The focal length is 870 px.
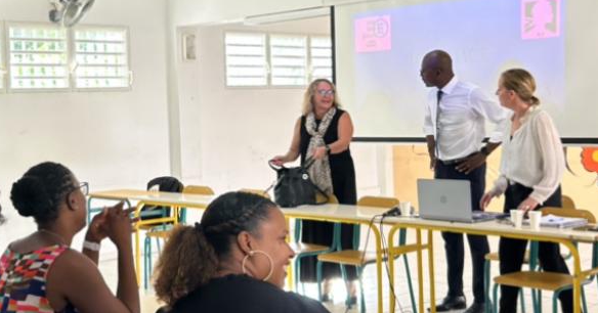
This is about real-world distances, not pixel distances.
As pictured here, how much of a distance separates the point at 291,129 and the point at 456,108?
15.0 feet

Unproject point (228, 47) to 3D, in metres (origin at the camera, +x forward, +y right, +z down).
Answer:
(9.59, -0.78, -1.21)

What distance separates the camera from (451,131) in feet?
19.3

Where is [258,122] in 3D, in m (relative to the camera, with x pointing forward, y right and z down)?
(9.97, -0.47, -0.39)

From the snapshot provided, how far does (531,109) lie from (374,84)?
254 centimetres

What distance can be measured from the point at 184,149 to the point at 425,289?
332cm

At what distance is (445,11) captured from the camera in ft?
23.2

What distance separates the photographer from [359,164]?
10942 mm

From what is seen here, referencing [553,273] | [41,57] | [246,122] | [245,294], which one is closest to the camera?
[245,294]

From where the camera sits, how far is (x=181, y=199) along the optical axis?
6581mm

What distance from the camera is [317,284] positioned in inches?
246

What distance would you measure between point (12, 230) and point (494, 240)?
427 centimetres

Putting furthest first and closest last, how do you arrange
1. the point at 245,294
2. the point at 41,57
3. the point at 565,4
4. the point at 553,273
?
the point at 41,57
the point at 565,4
the point at 553,273
the point at 245,294

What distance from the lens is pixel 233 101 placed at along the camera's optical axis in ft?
31.8

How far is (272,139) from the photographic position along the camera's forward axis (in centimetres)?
1016

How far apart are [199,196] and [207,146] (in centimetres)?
269

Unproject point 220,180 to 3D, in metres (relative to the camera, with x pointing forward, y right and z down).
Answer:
(9.56, -0.87, 0.27)

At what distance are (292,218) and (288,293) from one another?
4007 mm

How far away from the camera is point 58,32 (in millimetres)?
8231

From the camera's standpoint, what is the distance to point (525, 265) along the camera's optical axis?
6.49 m

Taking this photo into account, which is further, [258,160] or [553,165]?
[258,160]

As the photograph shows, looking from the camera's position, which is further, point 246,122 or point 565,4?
point 246,122

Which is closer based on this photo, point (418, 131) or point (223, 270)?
point (223, 270)
